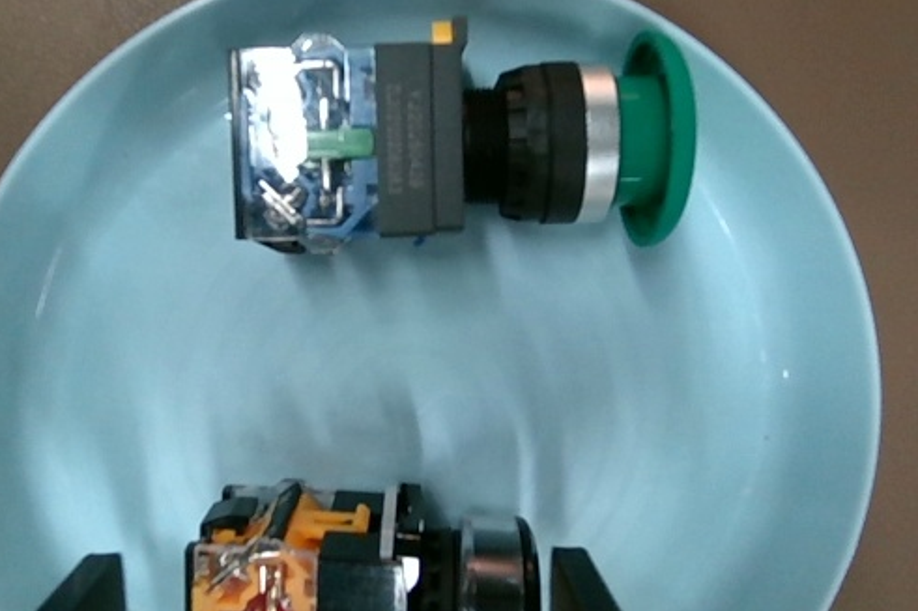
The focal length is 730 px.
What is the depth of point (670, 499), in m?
0.162
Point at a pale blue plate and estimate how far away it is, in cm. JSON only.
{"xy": [64, 284], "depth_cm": 15.2}
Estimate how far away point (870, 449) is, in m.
0.141
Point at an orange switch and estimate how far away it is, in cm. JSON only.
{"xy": [344, 602], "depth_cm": 13.4}
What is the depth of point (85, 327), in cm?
15.4
